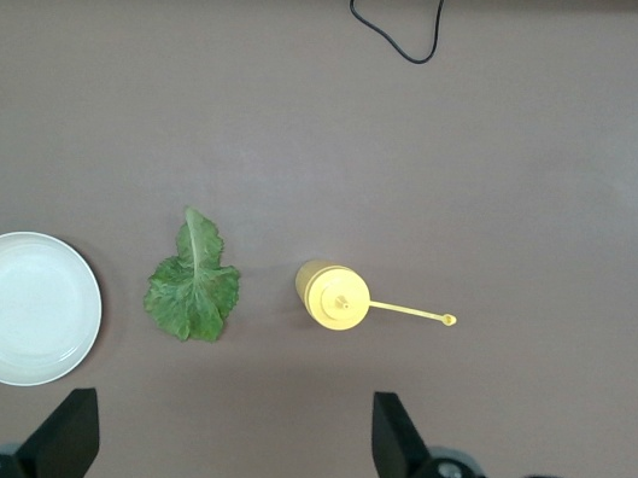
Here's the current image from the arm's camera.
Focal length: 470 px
Prompt: Tell me the width of the lettuce leaf seen at (x=191, y=297) in the real world. Measure in m.
Response: Approx. 0.110 m

Prompt: Could you estimate how far the lettuce leaf seen at (x=191, y=297) is from the camera? Measure in m.
Response: Approx. 0.603 m

